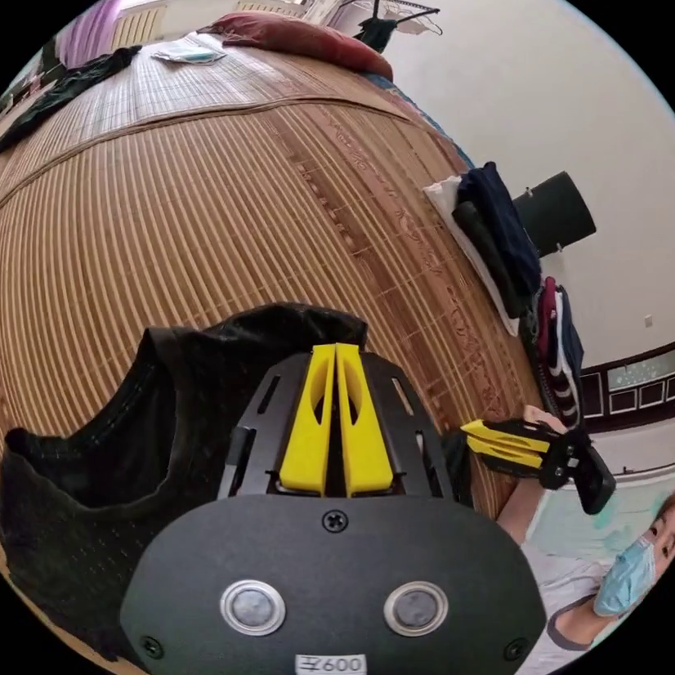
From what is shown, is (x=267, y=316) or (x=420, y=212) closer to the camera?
(x=267, y=316)

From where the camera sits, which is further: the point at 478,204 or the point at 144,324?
the point at 478,204

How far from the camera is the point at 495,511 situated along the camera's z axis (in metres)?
0.327

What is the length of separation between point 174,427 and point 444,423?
32.1cm

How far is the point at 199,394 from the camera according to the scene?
158 millimetres

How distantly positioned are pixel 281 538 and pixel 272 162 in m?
0.352

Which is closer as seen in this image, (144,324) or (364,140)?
(144,324)

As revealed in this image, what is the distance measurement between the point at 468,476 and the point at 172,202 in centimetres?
51.9

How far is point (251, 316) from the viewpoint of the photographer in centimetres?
18.7

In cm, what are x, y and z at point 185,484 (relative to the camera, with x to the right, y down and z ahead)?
(-12.0, 11.5, 13.5)

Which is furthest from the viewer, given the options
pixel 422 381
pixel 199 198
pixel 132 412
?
pixel 422 381

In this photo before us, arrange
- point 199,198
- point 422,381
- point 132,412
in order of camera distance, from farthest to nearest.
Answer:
1. point 422,381
2. point 199,198
3. point 132,412

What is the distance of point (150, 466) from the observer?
12.7 centimetres

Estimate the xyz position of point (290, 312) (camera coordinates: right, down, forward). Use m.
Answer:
(-0.041, -0.022, 0.199)

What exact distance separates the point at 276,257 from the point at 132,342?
0.159m

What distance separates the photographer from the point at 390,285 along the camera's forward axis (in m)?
0.285

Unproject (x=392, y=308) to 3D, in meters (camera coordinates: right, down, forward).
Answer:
(0.069, -0.037, 0.285)

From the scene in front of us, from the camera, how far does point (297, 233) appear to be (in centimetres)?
24.4

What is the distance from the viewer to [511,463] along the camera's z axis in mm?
241

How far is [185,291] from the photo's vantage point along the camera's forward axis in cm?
17.7

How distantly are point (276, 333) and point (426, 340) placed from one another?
19.5cm

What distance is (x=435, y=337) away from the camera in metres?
0.293

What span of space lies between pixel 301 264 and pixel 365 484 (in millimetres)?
223
